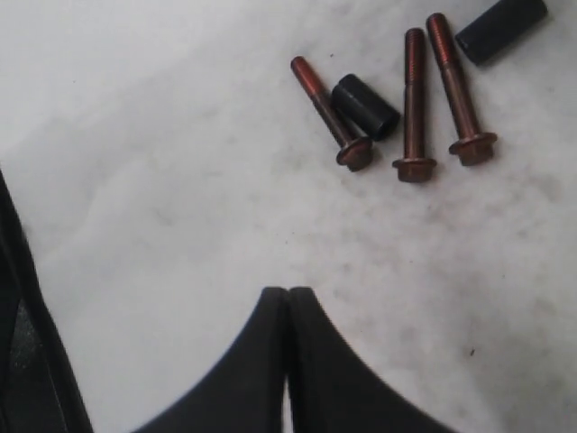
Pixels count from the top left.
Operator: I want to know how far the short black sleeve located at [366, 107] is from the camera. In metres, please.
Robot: 0.211 metres or so.
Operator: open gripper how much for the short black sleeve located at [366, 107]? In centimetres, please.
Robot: Somewhere near 1.7 centimetres.
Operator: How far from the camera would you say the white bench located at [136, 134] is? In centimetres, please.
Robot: It's roughly 30.5 centimetres from the lens.
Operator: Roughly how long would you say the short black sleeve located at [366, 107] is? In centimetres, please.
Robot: It comes to about 3.6 centimetres.
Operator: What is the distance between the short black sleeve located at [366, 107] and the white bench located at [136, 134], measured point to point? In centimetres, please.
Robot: It's about 17.0 centimetres.
